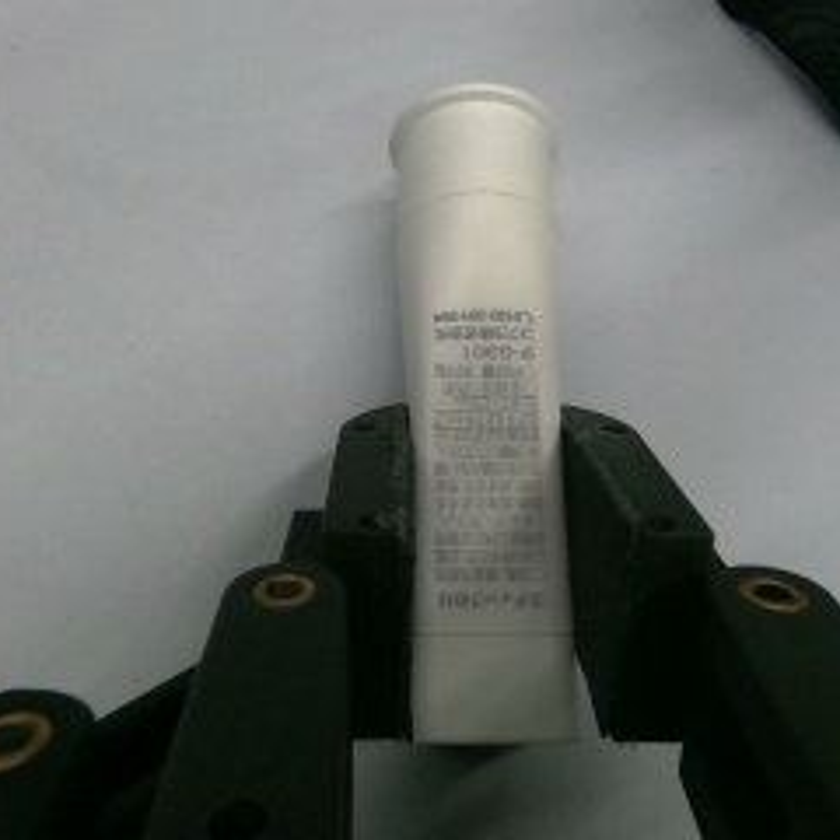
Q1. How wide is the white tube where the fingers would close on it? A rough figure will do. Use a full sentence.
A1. Edge to edge, the white tube spans 17 millimeters.

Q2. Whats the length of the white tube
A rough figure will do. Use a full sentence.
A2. The estimate for the length of the white tube is 78 millimeters.

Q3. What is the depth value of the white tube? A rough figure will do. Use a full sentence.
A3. The white tube is at a depth of 97 millimeters.

